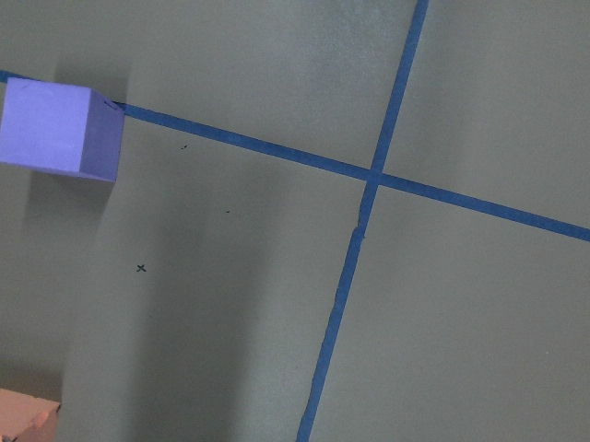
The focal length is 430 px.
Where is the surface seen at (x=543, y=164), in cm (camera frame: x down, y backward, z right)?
(-4.7, -35.9, 20.8)

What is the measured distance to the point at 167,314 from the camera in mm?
351

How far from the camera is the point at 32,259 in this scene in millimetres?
350

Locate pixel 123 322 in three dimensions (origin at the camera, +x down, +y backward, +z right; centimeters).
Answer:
(8.5, -35.1, -14.2)

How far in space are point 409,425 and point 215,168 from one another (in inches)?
10.53

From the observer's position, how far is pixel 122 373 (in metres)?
0.35

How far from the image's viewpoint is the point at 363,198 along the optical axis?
1.167 feet

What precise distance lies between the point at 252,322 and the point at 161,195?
0.13m

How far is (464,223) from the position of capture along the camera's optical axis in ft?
1.17

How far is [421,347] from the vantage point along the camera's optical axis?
0.35 meters

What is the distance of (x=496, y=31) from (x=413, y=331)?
0.26 metres

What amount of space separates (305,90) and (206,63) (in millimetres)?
85

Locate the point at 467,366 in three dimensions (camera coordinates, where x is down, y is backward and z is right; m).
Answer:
(0.122, -0.355, 0.143)

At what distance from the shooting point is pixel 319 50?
35.7 cm

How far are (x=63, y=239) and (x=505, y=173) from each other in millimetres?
372

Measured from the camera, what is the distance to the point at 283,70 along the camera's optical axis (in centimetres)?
35.6

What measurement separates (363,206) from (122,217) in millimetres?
200

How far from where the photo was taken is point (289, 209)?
0.35 m
